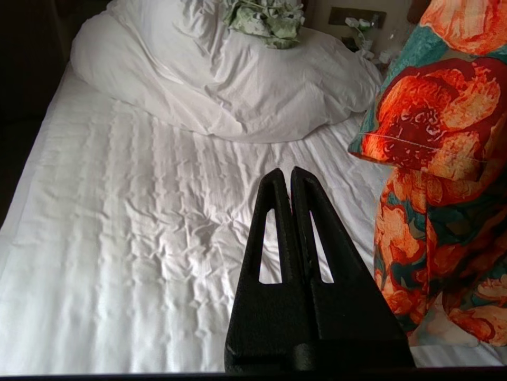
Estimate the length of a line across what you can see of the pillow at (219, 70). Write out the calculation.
Physical span ≈ 101.1 cm
Opposite edges: (81, 29), (356, 111)
Apparent span = √((356 − 81)² + (111 − 29)²) = 287 px
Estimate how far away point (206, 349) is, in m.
0.63
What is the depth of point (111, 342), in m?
0.62
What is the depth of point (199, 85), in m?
1.05
